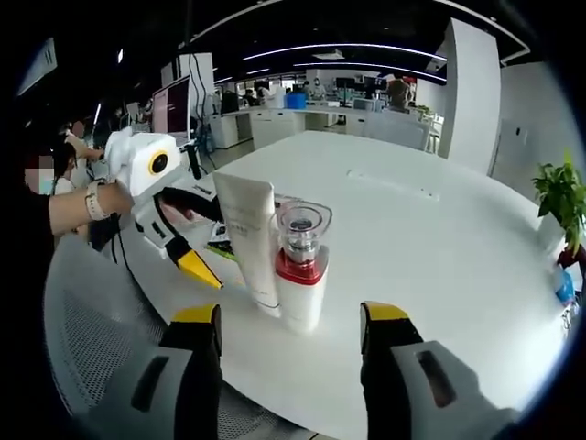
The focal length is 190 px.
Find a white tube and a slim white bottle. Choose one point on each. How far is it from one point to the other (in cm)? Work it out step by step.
White tube: at (247, 201), depth ≈ 13.5 cm
Slim white bottle: at (302, 260), depth ≈ 13.3 cm
Gap across the image ≈ 5.7 cm
Depth gap = 13.5 − 13.3 = 0.2 cm
Total distance = √(gap across the image² + depth gap²) = √(5.7² + 0.2²) = 5.7 cm
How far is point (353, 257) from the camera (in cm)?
30.6
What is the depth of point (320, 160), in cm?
67.0
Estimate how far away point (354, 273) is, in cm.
27.8
